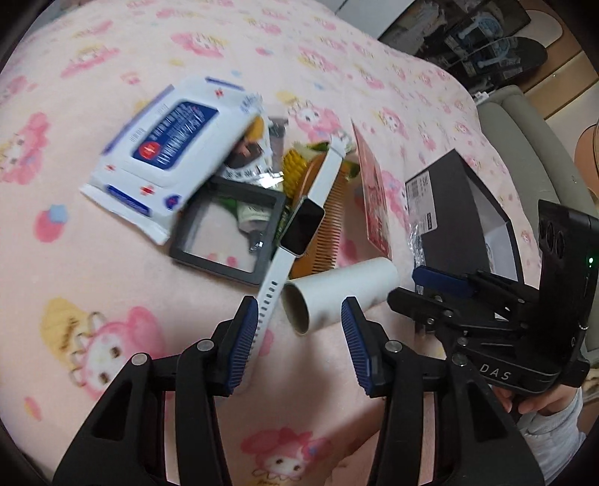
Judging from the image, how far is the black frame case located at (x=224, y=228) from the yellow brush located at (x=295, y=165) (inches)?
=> About 3.3 in.
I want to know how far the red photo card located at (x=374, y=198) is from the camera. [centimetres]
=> About 22.1 cm.
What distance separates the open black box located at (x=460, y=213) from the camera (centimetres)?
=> About 22.8 cm.
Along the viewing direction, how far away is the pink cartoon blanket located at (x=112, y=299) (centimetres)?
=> About 10.9 cm.
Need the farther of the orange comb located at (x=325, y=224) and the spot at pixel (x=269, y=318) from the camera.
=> The orange comb located at (x=325, y=224).
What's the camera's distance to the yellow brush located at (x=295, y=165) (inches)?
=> About 7.7 in.
